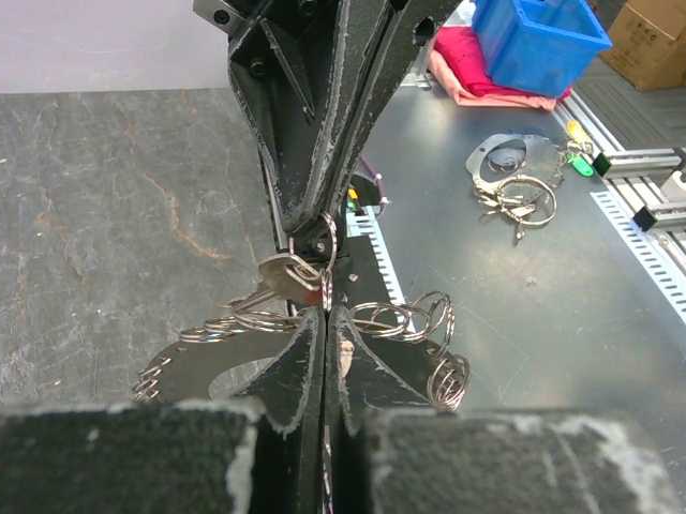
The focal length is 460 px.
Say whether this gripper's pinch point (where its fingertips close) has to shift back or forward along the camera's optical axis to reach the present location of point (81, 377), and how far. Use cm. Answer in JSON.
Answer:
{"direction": "forward", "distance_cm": 27.8}

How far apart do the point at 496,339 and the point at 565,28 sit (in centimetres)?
61.8

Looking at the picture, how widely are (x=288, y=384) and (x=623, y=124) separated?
2.73 meters

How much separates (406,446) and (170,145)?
2.209ft

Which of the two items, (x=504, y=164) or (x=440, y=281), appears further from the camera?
(x=504, y=164)

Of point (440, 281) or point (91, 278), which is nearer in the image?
point (91, 278)

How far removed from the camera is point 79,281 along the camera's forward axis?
1.604ft

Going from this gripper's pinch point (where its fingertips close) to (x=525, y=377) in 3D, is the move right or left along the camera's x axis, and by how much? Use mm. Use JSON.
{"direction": "right", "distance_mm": 197}

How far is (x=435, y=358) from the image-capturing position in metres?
0.19

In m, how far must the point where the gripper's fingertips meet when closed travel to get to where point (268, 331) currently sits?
0.03

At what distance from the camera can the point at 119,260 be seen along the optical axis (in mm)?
511

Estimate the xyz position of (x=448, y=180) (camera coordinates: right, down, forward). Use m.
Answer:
(0.151, -0.109, 0.666)

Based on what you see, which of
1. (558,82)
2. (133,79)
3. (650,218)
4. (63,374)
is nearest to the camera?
(63,374)

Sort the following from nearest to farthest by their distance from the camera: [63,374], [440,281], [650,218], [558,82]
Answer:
1. [63,374]
2. [440,281]
3. [650,218]
4. [558,82]

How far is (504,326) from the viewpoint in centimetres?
52.5

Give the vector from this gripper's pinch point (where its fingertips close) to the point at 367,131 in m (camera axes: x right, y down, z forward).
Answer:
(0.013, -0.060, 0.002)

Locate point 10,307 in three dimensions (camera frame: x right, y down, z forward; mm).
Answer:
(-339, 52, 460)

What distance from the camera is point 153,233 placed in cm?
53.9

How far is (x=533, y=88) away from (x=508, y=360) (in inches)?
20.21

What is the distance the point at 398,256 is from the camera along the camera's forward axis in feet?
1.86

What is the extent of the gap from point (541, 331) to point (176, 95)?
61.3 centimetres

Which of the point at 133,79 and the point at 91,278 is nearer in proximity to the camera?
the point at 91,278

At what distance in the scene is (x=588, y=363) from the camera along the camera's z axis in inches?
20.07

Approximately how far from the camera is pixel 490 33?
795 mm

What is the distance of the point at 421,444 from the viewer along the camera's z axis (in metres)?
0.03

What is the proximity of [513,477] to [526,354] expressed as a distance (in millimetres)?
519

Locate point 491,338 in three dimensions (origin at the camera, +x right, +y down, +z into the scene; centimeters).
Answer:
(16.3, 9.0, 51.2)
